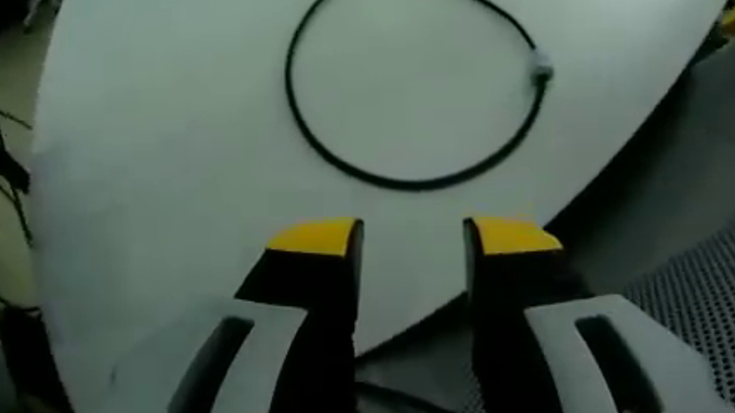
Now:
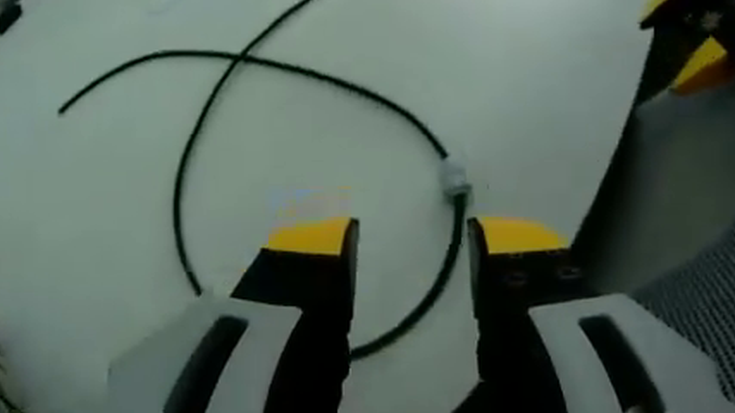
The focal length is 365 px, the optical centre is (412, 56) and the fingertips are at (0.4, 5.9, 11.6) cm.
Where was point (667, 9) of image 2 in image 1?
out of view
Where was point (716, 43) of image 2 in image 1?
out of view
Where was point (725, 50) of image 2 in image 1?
out of view
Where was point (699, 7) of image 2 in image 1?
out of view
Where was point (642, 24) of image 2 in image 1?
out of view
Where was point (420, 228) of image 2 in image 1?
[504, 98]
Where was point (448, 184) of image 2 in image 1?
[534, 67]
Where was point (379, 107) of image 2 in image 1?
[484, 8]
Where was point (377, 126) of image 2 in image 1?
[480, 22]
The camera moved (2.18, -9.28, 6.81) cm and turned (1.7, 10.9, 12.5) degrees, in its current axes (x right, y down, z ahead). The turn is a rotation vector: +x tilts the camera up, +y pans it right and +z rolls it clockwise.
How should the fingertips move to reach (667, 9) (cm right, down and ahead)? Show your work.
Same point in image 1: out of view, so can't triangulate
Estimated depth ~ 23.6 cm
Right of the camera ~ 20.2 cm
Down from the camera ~ -3.7 cm
Offset = (right, down, depth) - fingertips = (20.2, -3.7, 23.6) - (0.4, 5.9, 11.6) = (19.8, -9.6, 12.0) cm
Between the fingers? no
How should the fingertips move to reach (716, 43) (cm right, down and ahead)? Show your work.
Same point in image 1: out of view, so can't triangulate
Estimated depth ~ 18.0 cm
Right of the camera ~ 20.3 cm
Down from the camera ~ -0.8 cm
Offset = (right, down, depth) - fingertips = (20.3, -0.8, 18.0) - (0.4, 5.9, 11.6) = (19.9, -6.7, 6.4) cm
Between the fingers? no
